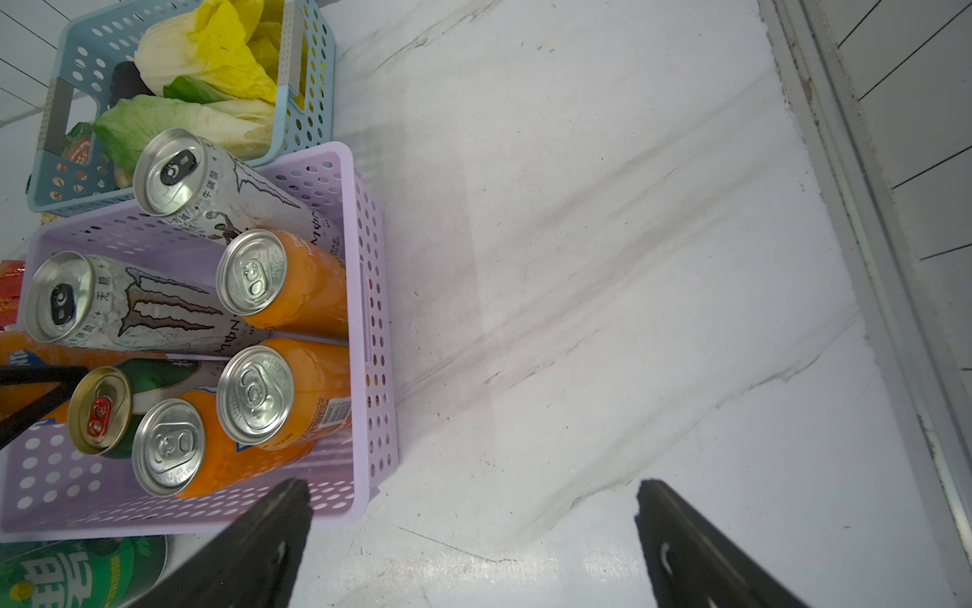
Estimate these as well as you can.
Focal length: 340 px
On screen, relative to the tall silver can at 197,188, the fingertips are lower.
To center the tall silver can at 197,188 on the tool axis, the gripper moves 6.6 in left and 2.2 in up.
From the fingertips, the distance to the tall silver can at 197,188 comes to 9.0 in.
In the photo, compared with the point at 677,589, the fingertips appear higher.
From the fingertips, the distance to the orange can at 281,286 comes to 7.1 in.
